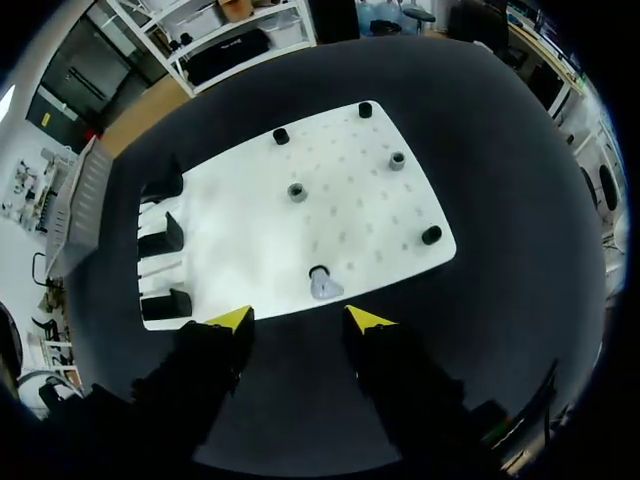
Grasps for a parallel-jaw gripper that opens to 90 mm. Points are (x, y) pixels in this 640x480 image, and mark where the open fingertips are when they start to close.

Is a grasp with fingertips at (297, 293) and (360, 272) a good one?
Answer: Yes

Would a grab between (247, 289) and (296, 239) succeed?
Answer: No

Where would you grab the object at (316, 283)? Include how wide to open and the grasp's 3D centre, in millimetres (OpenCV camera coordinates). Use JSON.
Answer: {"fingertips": [[307, 307], [346, 266]], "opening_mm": 35, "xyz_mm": [13, 34, 129]}

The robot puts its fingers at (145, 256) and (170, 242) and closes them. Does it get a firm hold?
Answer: No

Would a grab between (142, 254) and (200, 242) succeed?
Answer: Yes

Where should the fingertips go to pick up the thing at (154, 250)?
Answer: [[161, 268], [177, 215]]

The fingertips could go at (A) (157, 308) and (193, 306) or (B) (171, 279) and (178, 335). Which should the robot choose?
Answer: B

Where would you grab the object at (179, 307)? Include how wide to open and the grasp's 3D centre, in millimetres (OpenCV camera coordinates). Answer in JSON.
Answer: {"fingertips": [[171, 283], [178, 330]], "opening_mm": 43, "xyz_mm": [-115, 64, 151]}

